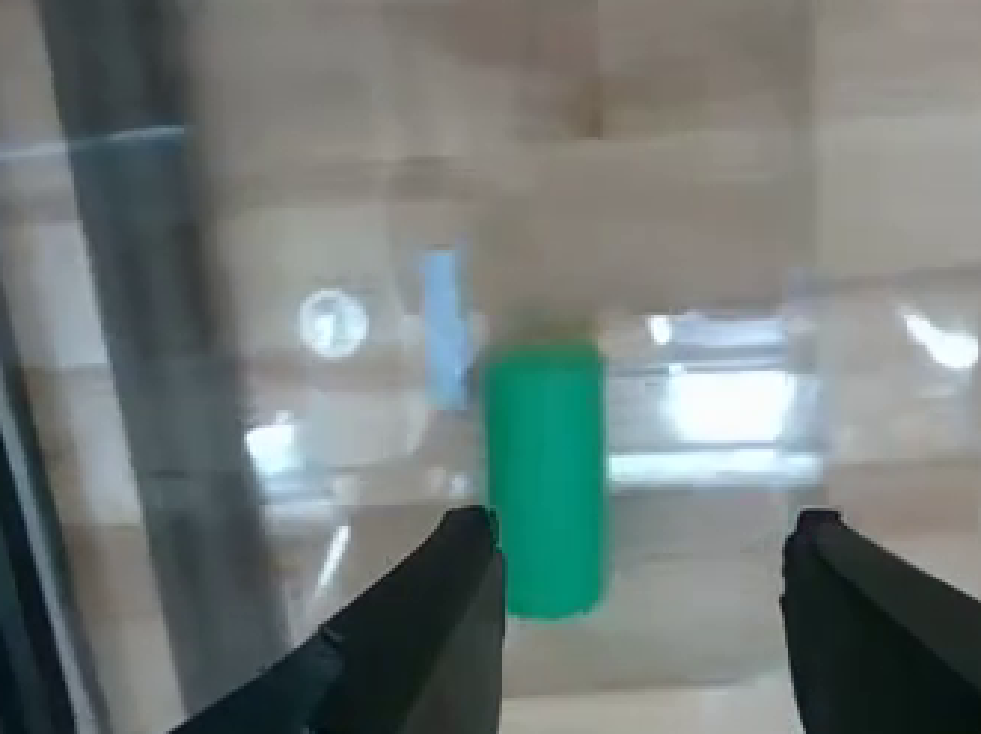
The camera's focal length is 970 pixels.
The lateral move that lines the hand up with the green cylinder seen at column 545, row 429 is 1.3 cm to the left.
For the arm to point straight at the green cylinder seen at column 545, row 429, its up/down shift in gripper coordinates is 2.7 cm down.
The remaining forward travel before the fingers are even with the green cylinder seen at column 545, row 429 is 10.0 cm.
